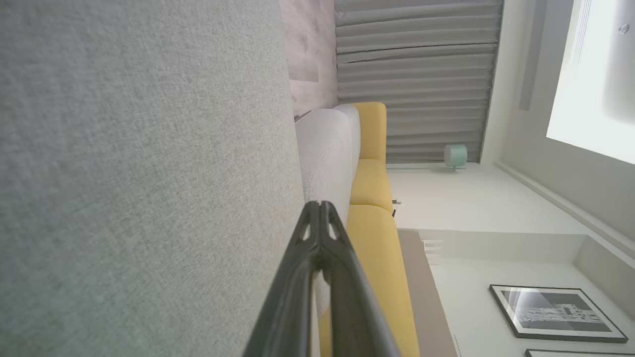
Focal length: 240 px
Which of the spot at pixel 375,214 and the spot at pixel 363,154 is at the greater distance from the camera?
The spot at pixel 363,154.

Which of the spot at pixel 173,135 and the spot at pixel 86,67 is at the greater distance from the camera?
The spot at pixel 173,135.

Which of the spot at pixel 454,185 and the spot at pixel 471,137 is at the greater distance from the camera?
The spot at pixel 471,137.

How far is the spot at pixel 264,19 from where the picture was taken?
0.9 feet.

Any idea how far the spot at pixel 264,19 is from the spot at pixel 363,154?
8.8 feet.

